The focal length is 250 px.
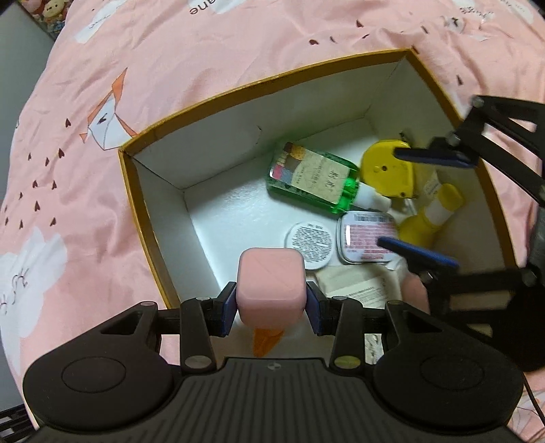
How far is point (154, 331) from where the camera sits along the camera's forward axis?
84 millimetres

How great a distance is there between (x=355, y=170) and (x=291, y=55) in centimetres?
14.2

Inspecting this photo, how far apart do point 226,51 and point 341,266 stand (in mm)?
286

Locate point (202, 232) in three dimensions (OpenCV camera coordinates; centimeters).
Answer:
(-6.5, 0.5, 22.7)

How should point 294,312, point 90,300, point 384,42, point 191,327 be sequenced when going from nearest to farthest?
point 191,327
point 294,312
point 90,300
point 384,42

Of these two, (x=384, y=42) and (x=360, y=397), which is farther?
(x=384, y=42)

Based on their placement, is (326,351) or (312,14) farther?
(312,14)

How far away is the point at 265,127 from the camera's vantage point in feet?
0.599

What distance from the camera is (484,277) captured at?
3.59 inches

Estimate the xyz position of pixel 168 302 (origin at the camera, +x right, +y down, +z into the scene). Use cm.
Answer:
(-5.2, 3.8, 11.6)

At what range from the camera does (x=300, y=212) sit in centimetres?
22.9

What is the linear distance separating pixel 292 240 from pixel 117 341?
6.10 inches

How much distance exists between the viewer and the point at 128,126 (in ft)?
0.809

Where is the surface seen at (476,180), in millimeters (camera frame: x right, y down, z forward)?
(145, -33, 137)

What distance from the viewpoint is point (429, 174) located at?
0.188 m

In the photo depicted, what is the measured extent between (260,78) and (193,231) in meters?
0.166

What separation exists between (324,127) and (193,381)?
0.231 metres

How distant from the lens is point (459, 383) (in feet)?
0.132

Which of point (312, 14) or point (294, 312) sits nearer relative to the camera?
point (294, 312)

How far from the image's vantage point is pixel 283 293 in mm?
130

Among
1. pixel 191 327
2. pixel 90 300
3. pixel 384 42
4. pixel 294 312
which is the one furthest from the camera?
pixel 384 42

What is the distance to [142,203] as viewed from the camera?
5.11 inches

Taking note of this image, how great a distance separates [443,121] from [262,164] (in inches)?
6.33
